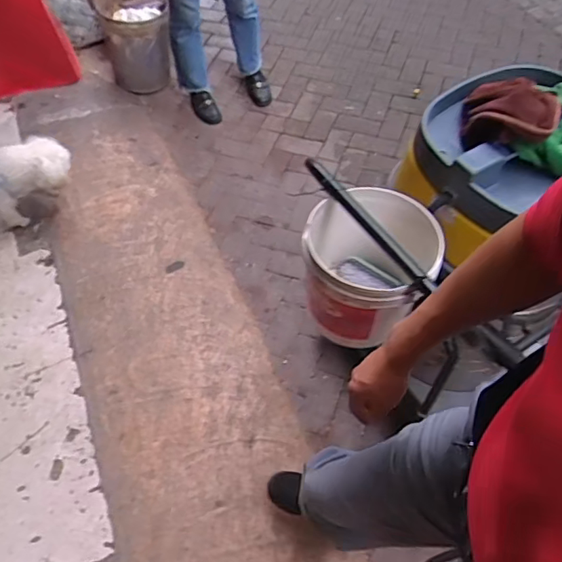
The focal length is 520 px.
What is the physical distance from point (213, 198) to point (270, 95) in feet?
2.485

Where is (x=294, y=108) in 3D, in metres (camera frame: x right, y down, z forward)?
(0.068, -0.858, 2.577)

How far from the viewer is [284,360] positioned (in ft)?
5.742

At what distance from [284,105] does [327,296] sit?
191.3 cm

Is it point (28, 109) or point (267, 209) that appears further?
point (28, 109)

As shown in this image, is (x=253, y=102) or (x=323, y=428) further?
(x=253, y=102)

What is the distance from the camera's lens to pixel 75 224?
1.993 metres

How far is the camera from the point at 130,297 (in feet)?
5.879

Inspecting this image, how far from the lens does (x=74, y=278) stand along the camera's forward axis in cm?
181.4

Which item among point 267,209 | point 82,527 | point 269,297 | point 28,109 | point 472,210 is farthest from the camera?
point 28,109

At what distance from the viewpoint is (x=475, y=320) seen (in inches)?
23.97

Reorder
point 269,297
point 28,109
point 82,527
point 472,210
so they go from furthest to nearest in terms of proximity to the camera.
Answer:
point 28,109 > point 269,297 > point 82,527 > point 472,210

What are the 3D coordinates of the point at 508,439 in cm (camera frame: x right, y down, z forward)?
(17.9, 12.5, 40.7)

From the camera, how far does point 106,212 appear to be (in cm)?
204.0

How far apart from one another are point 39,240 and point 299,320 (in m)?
0.991

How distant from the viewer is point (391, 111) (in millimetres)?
2648

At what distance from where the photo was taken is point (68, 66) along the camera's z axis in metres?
2.454

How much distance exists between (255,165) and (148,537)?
1.542 meters

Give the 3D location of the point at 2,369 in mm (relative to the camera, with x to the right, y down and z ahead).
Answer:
(-865, 276, 1625)

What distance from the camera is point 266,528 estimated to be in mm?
1407

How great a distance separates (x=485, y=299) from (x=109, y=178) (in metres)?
1.868

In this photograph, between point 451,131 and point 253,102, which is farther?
point 253,102

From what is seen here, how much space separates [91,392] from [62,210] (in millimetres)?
815
